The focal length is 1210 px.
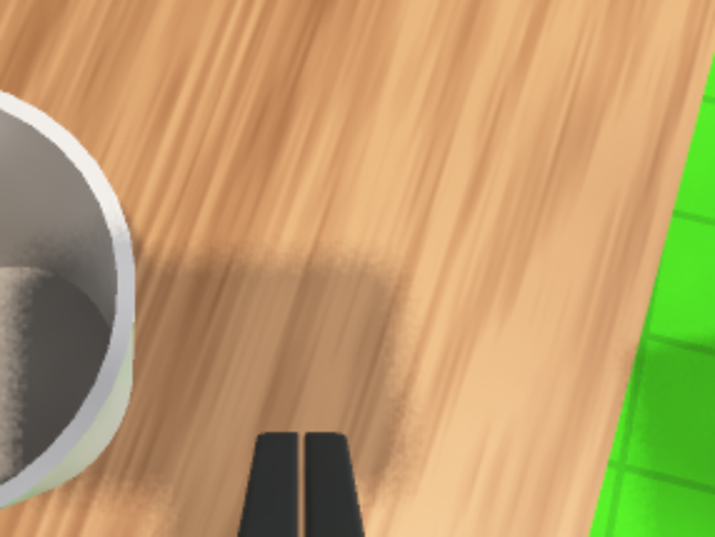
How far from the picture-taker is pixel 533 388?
273 mm

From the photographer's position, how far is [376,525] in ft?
0.867

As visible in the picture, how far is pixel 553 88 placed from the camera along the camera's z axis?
29.2cm

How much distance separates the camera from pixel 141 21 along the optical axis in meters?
0.293

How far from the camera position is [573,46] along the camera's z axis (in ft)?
0.967

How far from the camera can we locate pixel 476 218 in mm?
283

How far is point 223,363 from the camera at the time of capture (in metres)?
0.272

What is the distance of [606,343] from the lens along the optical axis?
0.276 meters
